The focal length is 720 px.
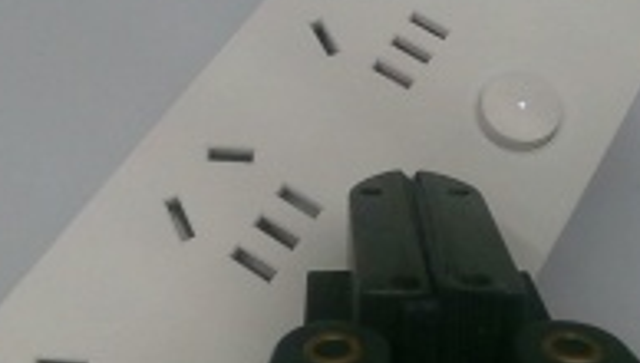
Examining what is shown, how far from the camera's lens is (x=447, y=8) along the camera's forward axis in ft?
0.431

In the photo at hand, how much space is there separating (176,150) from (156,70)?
1.91 inches

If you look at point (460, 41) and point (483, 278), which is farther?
point (460, 41)

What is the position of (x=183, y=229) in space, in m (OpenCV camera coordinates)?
(-0.022, 0.008, 0.114)

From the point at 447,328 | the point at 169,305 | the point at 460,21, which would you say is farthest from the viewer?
the point at 460,21

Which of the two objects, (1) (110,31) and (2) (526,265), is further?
(1) (110,31)

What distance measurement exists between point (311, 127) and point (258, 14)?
25 mm

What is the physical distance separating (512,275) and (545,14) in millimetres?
72

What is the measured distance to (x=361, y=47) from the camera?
0.128 m

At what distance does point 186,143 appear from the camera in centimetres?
11.9

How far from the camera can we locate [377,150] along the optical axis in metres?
0.120

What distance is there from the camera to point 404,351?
0.074m

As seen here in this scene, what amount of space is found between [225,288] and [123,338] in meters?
0.017

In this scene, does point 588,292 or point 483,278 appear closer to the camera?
point 483,278

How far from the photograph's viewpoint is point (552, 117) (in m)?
0.122

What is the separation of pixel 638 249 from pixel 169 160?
9.7 centimetres

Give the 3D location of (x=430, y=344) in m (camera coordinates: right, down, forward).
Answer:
(0.011, 0.017, 0.074)

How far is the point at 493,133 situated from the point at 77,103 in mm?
90

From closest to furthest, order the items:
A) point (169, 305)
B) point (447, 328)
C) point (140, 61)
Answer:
1. point (447, 328)
2. point (169, 305)
3. point (140, 61)

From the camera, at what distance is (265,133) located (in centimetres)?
12.0

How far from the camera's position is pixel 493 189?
0.118 metres

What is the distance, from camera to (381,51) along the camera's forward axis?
12.7 centimetres

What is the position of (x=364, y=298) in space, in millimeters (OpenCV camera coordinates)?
(5, 12, 74)
